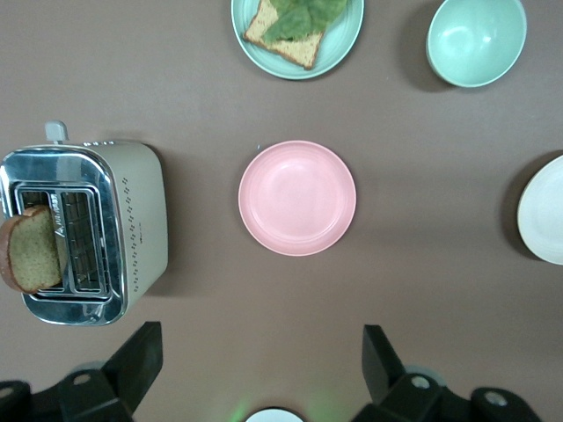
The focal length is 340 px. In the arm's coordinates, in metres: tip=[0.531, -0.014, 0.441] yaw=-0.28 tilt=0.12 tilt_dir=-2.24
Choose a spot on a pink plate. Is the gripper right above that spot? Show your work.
Pink plate: at (297, 189)
Going straight down, the gripper lands at: (289, 199)
Error right in the picture ≈ 0.014 m
Error up in the picture ≈ 0.017 m
Picture right, in the arm's axes = (cos(yaw), sin(yaw)) = (cos(-0.28), sin(-0.28)) = (0.961, -0.276)
Picture up, in the arm's axes = (-sin(yaw), cos(yaw)) = (0.276, 0.961)
Move = error right × picture right + error up × picture up = 0.014 × (0.961, -0.276) + 0.017 × (0.276, 0.961) = (0.018, 0.012) m
Target = tip + move = (0.531, -0.014) + (0.018, 0.012) = (0.549, -0.002) m
Length of the move = √(0.018² + 0.012²) = 0.022 m
Lined up (within 0.02 m)? 0.022 ≥ 0.02, so no
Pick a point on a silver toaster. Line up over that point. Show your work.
Silver toaster: at (102, 188)
Going straight down, the gripper lands at: (289, 199)
Error right in the picture ≈ -0.232 m
Error up in the picture ≈ 0.046 m
Picture right, in the arm's axes = (cos(yaw), sin(yaw)) = (cos(-0.28), sin(-0.28)) = (0.961, -0.276)
Picture up, in the arm's axes = (-sin(yaw), cos(yaw)) = (0.276, 0.961)
Move = error right × picture right + error up × picture up = -0.232 × (0.961, -0.276) + 0.046 × (0.276, 0.961) = (-0.210, 0.108) m
Target = tip + move = (0.531, -0.014) + (-0.210, 0.108) = (0.321, 0.094) m
Length of the move = √((-0.210)² + 0.108²) = 0.236 m
Lined up already (within 0.02 m)? 0.236 ≥ 0.02, so no
